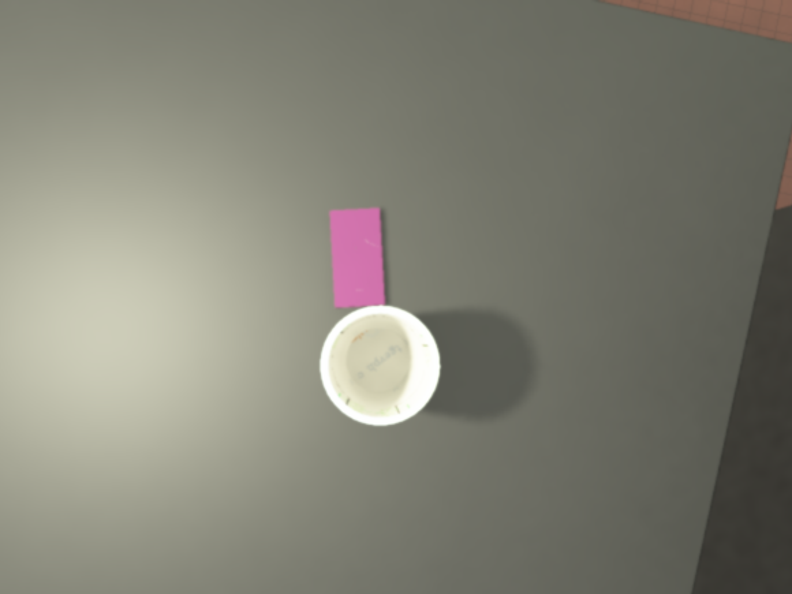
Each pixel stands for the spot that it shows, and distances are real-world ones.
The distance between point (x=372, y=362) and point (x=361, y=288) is 5 cm.
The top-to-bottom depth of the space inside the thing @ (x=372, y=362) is 9 cm.
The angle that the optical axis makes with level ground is 86°.
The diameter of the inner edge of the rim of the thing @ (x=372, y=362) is 6 cm.
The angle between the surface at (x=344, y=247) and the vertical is 90°.
